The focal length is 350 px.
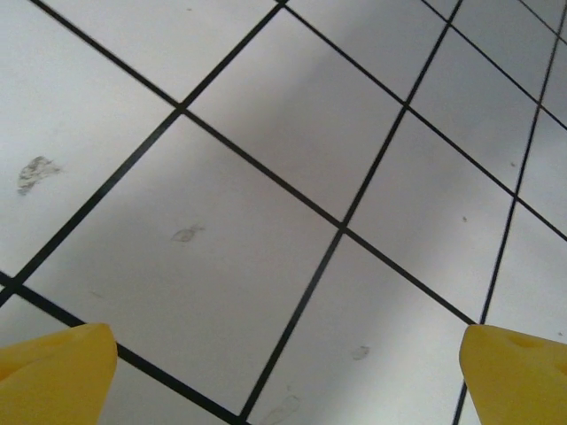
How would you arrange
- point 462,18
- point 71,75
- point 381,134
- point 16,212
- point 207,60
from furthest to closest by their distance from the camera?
point 462,18 > point 381,134 > point 207,60 > point 71,75 > point 16,212

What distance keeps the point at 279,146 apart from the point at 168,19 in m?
0.087

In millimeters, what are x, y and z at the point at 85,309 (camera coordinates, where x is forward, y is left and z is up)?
(131, 74, -36)

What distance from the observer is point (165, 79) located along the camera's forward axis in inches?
6.66

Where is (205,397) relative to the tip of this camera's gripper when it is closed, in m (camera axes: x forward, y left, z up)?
(0.043, 0.031, -0.038)

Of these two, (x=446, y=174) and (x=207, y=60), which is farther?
(x=446, y=174)

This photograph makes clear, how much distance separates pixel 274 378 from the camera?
0.487ft

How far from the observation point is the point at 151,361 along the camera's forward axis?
13.4 cm

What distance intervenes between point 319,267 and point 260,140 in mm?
70

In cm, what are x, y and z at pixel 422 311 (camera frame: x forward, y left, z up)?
(18.5, -7.4, -5.1)

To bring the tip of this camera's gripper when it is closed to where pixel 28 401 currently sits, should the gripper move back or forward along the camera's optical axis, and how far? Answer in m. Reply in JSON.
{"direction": "back", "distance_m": 0.029}

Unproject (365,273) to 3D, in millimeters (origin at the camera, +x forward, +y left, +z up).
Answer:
(179, -43, -30)

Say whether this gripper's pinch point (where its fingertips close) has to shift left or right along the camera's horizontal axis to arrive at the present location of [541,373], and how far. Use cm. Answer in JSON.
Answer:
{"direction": "right", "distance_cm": 4.9}

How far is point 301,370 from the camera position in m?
0.153

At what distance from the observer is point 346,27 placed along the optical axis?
22.5 centimetres

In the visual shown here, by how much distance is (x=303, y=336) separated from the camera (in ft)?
0.519

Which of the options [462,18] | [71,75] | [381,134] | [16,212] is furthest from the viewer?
[462,18]

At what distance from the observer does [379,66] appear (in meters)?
0.225

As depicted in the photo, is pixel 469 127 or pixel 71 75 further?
pixel 469 127

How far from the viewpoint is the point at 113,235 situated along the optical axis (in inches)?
5.58

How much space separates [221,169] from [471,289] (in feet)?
0.513

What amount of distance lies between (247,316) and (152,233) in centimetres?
5.4

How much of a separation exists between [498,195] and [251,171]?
0.170 metres

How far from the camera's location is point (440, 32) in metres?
0.260

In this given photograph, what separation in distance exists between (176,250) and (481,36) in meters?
0.288

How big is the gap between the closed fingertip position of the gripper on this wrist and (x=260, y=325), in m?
0.062
